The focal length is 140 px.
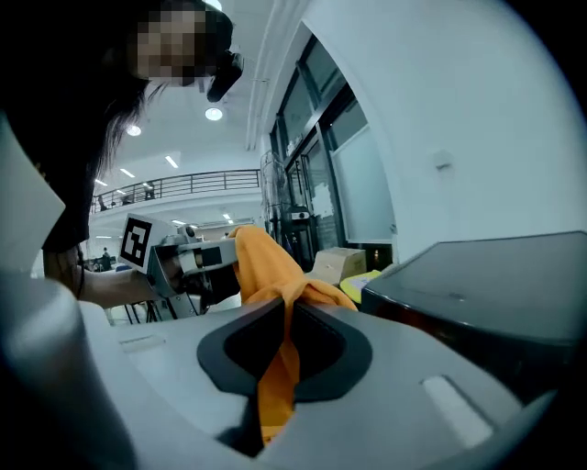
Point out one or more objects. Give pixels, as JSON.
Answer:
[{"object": "orange cloth", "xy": [266, 275]}]

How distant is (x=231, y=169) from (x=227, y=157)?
535mm

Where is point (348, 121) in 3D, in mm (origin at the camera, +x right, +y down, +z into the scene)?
(712, -1393, 1409)

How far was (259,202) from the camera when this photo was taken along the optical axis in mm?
5064

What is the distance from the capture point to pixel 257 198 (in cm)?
489.6

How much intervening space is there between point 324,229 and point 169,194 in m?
5.27

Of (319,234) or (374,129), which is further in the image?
(319,234)

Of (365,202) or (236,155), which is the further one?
(236,155)

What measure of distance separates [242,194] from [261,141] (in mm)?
1927

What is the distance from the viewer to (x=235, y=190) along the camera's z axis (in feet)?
15.01

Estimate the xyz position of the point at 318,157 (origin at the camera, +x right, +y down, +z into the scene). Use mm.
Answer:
(430, -1182, 2025)

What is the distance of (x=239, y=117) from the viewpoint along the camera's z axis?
366.1 centimetres

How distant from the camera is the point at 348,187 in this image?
5.254 feet

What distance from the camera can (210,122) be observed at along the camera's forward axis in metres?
3.48

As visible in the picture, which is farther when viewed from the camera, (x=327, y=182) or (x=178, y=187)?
(x=178, y=187)

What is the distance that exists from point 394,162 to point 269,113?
13.331 ft

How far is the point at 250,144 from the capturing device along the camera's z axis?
472.0cm

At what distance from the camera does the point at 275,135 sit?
4.00 metres
